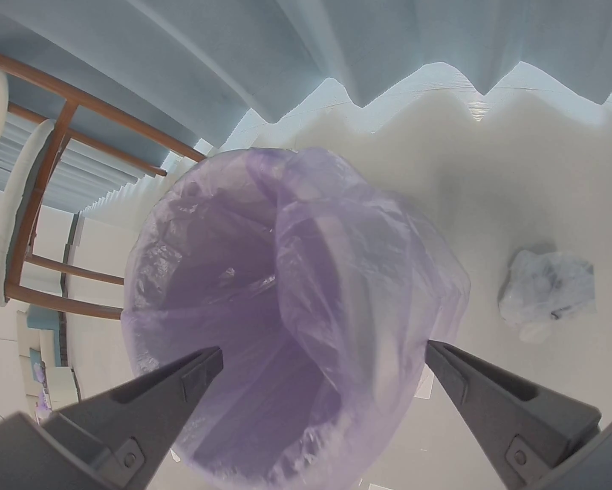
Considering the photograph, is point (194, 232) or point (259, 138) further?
point (259, 138)

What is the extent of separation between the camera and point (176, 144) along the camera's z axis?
47.5 centimetres

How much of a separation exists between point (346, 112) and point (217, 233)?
1.210 ft

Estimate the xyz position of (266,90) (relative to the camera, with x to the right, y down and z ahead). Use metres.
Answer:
(-0.081, -0.293, 0.367)

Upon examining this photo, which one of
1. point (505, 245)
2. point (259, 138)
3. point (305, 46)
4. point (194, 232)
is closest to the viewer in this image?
point (194, 232)

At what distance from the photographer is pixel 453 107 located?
29.3cm

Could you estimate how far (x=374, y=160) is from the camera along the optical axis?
0.350 m

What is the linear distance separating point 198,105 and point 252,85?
0.553 feet

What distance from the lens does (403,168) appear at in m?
0.322

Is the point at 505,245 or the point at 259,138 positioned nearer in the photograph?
the point at 505,245

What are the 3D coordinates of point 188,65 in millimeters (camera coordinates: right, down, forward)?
(-249, -362, 344)

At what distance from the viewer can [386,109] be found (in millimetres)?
356

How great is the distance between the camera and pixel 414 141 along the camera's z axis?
1.051ft

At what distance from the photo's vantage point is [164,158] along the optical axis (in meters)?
0.716

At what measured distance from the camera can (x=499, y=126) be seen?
248mm

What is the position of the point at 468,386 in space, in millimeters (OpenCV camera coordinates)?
(55, 50, 56)

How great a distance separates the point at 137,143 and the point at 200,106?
0.366 meters

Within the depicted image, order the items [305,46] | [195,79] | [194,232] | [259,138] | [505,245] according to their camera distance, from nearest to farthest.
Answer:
[194,232] < [505,245] < [305,46] < [195,79] < [259,138]

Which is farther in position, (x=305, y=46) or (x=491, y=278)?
(x=305, y=46)

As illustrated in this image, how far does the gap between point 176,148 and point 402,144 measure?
51.4cm

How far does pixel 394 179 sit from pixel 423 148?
0.073 m

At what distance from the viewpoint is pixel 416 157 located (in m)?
0.313

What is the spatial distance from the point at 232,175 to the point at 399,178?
0.274m
